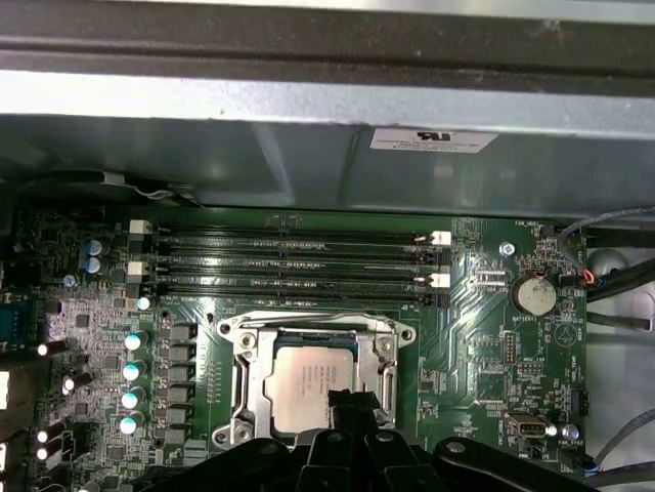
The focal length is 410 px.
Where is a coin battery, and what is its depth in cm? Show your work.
Position in the image: (533, 295)
Edges: (511, 287), (556, 302)
Apparent size = √((556 − 511)² + (302 − 287)²) = 47 px
Real size ≈ 2.3 cm
Distance = focal length × real size / apparent size = 410 × 2.3 / 47 = 20.1 cm
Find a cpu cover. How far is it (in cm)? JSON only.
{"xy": [311, 331], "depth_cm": 20.3}
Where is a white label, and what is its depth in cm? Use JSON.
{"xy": [434, 139], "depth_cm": 10.4}
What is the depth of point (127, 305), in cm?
20.8
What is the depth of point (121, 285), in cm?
21.0
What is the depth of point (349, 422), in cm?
12.9
